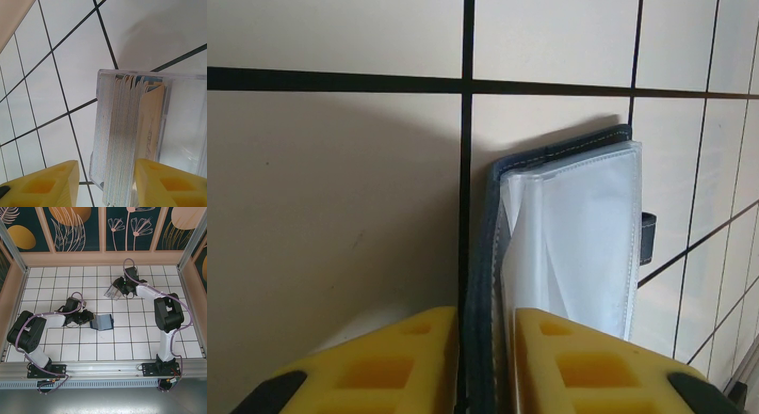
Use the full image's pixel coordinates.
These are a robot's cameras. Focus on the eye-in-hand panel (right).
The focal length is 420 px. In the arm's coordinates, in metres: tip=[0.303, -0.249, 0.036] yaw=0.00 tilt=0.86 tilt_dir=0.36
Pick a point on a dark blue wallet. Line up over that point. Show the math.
Dark blue wallet: at (569, 224)
Going straight down, the gripper lands at: (487, 327)
Gap right in the picture ≈ 0.058 m
Gap up in the picture ≈ 0.007 m
Picture right, in the arm's axes = (cos(yaw), sin(yaw)) = (cos(0.00), sin(0.00)) = (1.000, 0.000)
Picture up, in the arm's axes = (-sin(yaw), cos(yaw)) = (0.000, 1.000)
Move = gap right * picture right + gap up * picture up = 0.058 * (1.000, 0.000) + 0.007 * (0.000, 1.000) = (0.058, 0.007) m
Target = tip + move = (0.303, -0.249) + (0.058, 0.007) = (0.361, -0.242) m
Length of the move = sqrt(0.058^2 + 0.007^2) = 0.058 m
Lined up before the move (within 0.02 m)? 0.058 >= 0.02, so no
